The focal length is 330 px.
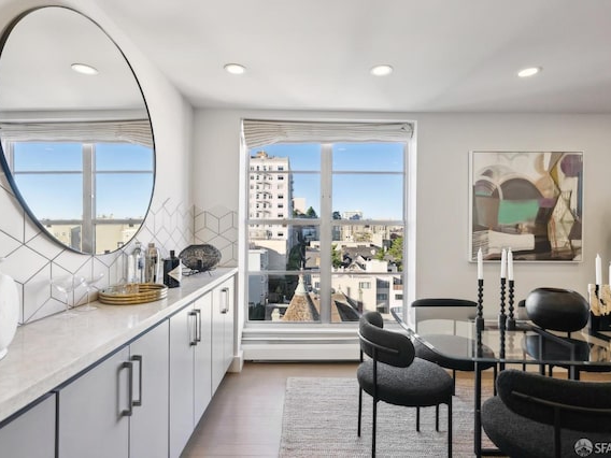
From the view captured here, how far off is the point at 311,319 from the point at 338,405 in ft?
3.59

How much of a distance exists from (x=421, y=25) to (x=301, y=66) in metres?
0.81

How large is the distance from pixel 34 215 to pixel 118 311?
1.65 ft

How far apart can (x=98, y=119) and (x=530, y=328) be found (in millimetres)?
2650

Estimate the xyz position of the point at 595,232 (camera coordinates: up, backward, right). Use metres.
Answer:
(-0.04, -3.17, 2.79)

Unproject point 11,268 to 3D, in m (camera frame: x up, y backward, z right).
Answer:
(-0.14, -1.18, -1.07)

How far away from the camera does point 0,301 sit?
2.75 feet

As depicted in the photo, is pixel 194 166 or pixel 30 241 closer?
pixel 30 241

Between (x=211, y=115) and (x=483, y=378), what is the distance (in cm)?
354

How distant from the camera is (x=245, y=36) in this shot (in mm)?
1934

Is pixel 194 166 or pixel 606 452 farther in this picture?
pixel 194 166

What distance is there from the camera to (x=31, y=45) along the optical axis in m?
1.28

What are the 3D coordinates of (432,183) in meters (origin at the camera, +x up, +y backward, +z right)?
(0.45, -3.21, 1.24)

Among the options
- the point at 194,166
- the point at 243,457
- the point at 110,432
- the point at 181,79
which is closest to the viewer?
the point at 110,432

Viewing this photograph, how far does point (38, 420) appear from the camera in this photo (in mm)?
803

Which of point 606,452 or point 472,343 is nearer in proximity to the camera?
point 606,452

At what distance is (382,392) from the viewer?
1.71 metres

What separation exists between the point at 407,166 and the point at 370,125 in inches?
23.2

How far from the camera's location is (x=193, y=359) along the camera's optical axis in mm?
1843

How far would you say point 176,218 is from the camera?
8.92ft

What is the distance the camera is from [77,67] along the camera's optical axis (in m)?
1.51

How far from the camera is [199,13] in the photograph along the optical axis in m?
1.74

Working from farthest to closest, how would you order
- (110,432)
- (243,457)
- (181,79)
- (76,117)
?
1. (181,79)
2. (243,457)
3. (76,117)
4. (110,432)
